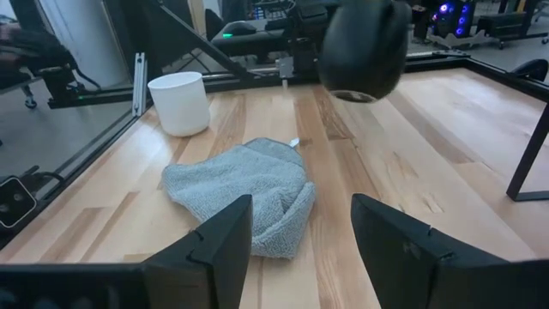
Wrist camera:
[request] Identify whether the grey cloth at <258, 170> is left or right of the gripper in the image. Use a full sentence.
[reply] Relative to my fingers, the grey cloth at <258, 170> is on my left.
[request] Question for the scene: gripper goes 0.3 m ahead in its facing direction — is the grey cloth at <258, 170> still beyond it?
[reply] No.
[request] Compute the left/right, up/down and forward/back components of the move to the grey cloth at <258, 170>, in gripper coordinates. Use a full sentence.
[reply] The hand-frame displacement from the fingertips to the grey cloth at <258, 170> is 0.032 m left, 0.081 m down and 0.220 m forward.
